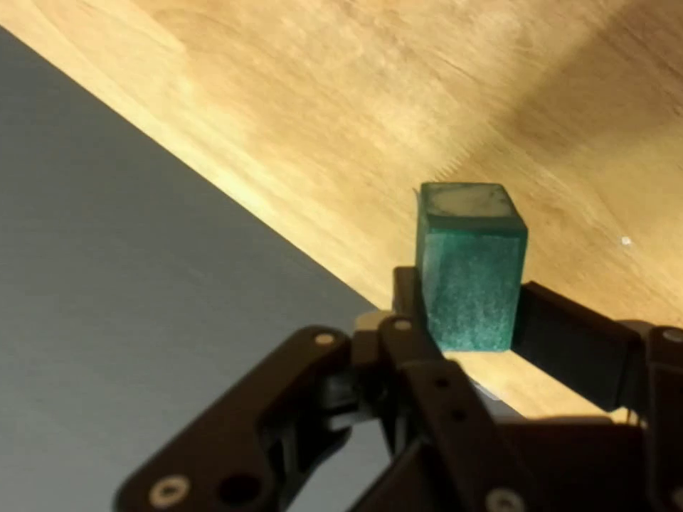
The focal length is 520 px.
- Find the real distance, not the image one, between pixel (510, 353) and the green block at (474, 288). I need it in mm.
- That's roughly 201 mm.
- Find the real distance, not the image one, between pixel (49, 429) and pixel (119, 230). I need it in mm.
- That's roughly 291 mm.
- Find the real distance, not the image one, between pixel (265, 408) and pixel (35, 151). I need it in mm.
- That's roughly 352 mm.
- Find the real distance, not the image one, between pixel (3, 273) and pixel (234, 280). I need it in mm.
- That's roughly 243 mm.
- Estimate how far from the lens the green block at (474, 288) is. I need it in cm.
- It's about 14.7 cm away.
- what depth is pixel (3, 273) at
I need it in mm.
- Looks like 486 mm.
